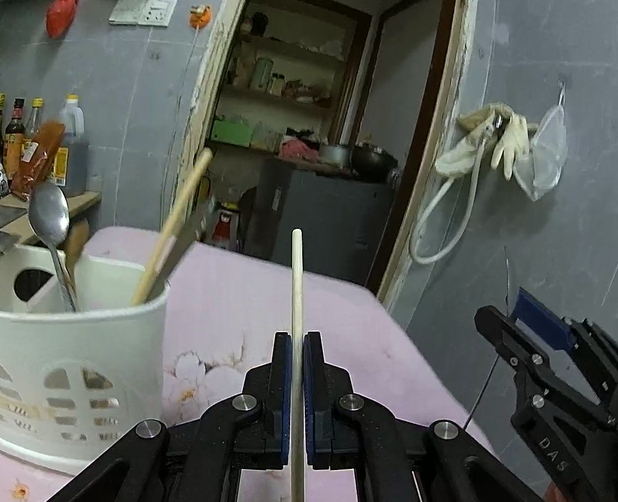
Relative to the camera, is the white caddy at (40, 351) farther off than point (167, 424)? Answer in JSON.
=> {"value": false}
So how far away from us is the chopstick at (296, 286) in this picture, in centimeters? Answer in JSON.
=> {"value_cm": 14.5}
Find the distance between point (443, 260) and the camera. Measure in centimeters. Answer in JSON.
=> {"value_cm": 97.7}
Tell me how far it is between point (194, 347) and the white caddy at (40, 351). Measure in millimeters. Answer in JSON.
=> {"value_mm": 193}
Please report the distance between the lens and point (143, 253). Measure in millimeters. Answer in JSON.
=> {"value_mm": 397}
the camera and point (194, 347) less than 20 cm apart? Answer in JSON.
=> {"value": false}
